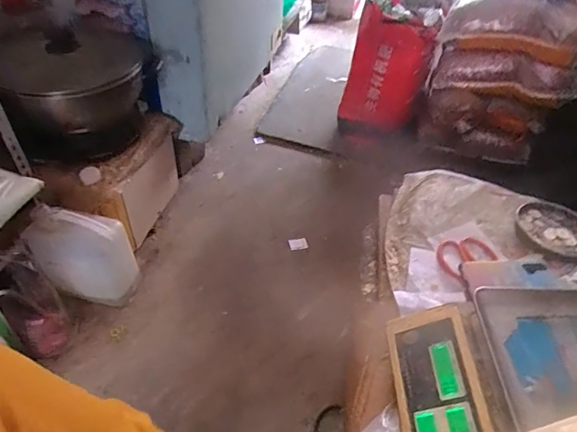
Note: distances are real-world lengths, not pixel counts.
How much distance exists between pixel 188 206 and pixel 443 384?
1013 mm

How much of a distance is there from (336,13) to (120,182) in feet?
6.48

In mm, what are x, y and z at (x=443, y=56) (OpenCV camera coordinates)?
(513, -531, 1390)

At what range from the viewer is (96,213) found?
1014 mm

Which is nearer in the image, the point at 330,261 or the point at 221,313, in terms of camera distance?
the point at 221,313

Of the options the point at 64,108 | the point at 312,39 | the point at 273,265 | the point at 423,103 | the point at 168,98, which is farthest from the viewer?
the point at 312,39

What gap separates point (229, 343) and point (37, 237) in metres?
0.50

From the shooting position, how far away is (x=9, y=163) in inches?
37.00

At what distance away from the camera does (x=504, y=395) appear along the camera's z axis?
43.7cm

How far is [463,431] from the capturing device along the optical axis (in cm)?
43.8

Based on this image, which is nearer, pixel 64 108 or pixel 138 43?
pixel 64 108

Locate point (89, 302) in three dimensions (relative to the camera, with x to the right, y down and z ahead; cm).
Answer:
(-50.9, 22.1, 108.9)

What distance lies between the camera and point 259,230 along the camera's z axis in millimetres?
1331

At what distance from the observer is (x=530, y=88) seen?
132.7cm

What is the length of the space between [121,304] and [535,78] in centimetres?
139.6

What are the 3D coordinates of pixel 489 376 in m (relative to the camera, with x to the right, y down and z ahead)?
(0.216, 0.174, 0.450)

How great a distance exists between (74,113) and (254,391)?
738 millimetres

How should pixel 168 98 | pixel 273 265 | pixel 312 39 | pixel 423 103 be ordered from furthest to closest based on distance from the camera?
pixel 312 39
pixel 423 103
pixel 273 265
pixel 168 98

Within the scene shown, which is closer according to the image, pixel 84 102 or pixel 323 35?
pixel 84 102

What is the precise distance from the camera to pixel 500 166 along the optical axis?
1540 mm

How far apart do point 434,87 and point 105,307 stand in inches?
48.37

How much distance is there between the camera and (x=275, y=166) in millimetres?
1543

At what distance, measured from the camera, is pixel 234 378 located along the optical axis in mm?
975
